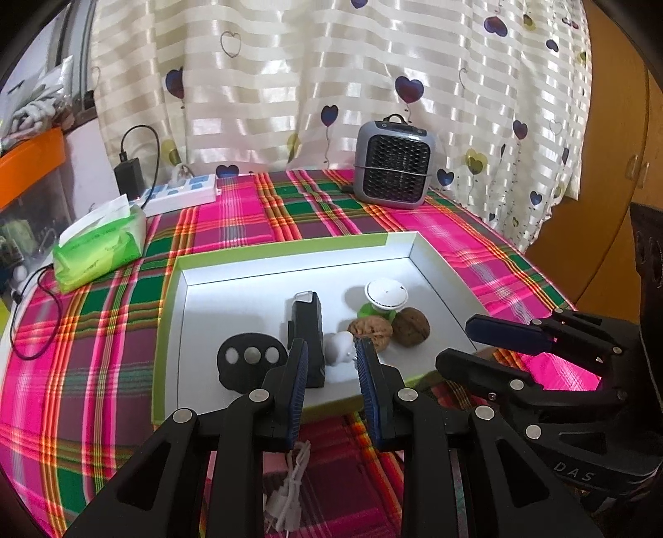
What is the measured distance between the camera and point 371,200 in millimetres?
370

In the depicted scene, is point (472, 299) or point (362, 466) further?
point (472, 299)

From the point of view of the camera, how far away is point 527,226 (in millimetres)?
672

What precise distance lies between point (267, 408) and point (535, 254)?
1.06 meters

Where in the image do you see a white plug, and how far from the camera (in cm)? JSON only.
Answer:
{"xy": [340, 350], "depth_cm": 15.9}

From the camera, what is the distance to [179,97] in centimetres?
29.5

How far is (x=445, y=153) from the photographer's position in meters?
0.50

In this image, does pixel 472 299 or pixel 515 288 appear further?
pixel 515 288

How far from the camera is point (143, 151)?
12.75 inches

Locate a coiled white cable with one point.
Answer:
(289, 488)

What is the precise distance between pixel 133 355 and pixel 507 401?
249mm

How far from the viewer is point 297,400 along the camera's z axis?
0.269 ft

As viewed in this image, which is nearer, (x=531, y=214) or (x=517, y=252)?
(x=517, y=252)

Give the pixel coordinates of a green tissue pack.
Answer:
[99,248]

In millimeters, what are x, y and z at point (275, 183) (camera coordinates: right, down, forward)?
(-101, -176, 426)

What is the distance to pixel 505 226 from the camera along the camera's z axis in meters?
0.77

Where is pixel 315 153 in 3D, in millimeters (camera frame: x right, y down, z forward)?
(-34, -257, 467)

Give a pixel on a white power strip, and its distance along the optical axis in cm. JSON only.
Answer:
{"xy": [182, 194], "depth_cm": 32.5}

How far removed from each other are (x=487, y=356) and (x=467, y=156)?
1.962 ft

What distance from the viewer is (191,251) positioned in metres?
0.26

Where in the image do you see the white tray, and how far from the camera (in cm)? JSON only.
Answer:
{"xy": [435, 265], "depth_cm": 23.5}

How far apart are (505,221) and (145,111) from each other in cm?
107.0
